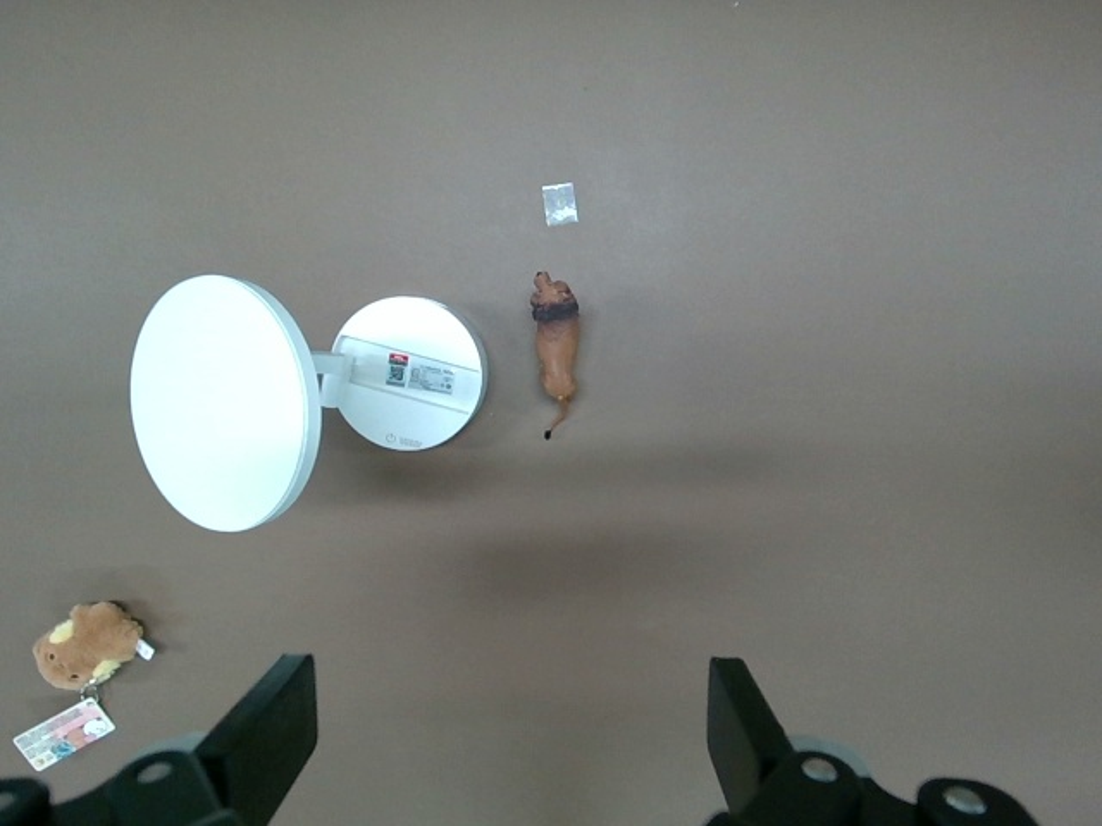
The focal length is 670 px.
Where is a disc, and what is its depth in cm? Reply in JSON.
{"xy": [412, 372], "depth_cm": 51.0}
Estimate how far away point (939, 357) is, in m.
0.522
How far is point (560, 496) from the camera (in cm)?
54.8
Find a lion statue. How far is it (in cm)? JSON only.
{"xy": [557, 345], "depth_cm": 47.6}
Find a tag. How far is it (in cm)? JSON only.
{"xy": [66, 733], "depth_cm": 58.7}
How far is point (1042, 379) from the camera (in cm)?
52.2
